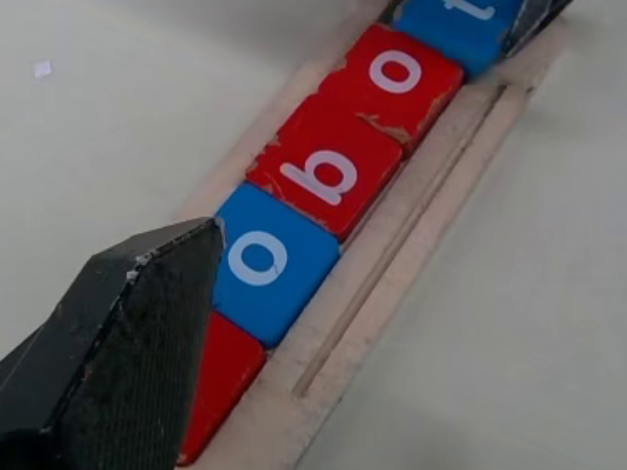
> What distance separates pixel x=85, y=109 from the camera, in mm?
Roughly 196 millimeters.
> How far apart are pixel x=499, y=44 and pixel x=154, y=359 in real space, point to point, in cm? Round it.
Best guess: 14 centimeters.
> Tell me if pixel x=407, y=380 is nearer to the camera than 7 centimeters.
no
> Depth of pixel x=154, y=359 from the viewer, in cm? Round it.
Close to 8 centimeters.
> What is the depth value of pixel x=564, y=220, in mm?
Looks like 171 millimeters.
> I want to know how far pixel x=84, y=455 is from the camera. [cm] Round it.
It's about 6 centimeters away.
